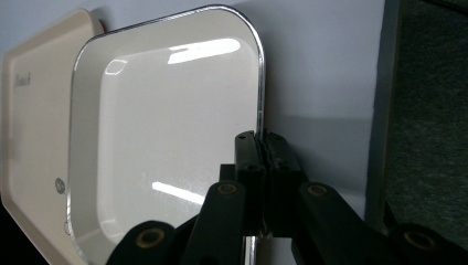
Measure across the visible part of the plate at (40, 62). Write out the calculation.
Physical span ≈ 27.7 cm
Opposite edges: (35, 246), (54, 24)
Span in the image = √((54 − 35)² + (246 − 24)²) = 223 px
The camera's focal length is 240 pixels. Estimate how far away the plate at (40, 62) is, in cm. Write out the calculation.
Distance = focal length × physical span / span in the image = 240 × 27.7 / 223 = 29.8 cm
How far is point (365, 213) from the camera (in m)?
0.088
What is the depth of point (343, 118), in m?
0.103
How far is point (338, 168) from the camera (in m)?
0.107
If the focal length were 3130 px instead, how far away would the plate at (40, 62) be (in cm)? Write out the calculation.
Distance = focal length × physical span / span in the image = 3130 × 27.7 / 223 = 388.8 cm
